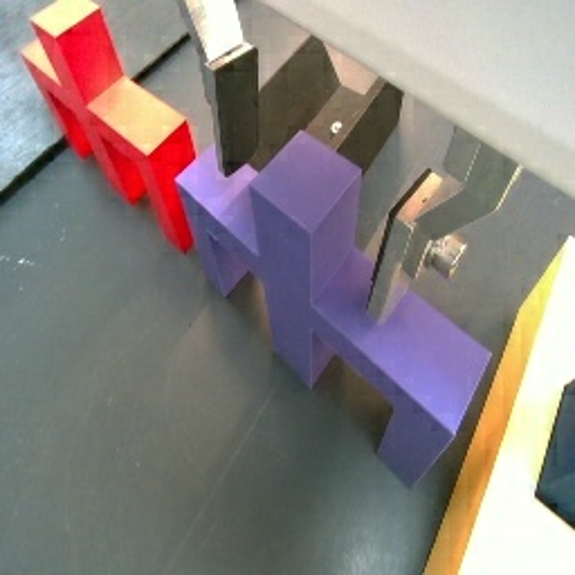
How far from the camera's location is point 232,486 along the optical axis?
0.182 meters

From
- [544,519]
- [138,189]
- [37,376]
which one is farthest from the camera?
[138,189]

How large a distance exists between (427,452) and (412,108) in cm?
23.5

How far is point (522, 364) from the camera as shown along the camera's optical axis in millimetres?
149

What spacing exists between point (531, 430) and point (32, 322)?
0.926 ft

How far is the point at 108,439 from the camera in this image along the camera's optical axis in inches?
7.76

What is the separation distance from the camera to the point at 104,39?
0.699 ft

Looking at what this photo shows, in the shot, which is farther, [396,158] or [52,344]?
[396,158]

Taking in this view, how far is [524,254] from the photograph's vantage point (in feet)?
0.749

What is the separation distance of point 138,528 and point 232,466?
0.052 m

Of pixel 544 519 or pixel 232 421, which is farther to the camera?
pixel 232 421

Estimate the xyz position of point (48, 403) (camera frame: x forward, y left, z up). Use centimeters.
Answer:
(20.9, 13.9, -5.1)

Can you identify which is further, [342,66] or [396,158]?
[342,66]

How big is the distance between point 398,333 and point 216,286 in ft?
0.426

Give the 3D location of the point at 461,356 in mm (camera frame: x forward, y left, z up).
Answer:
(132, -68, -19)

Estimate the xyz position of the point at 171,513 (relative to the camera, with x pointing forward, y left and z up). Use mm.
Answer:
(178, 56, -86)

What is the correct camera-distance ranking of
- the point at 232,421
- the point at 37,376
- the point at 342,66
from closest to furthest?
the point at 232,421 → the point at 37,376 → the point at 342,66

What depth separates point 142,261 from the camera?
25.0cm

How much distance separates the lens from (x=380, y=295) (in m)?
0.135

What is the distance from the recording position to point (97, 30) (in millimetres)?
208

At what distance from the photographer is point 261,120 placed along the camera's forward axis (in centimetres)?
26.3

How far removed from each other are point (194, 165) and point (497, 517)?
0.176 metres

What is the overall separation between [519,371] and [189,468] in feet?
0.530
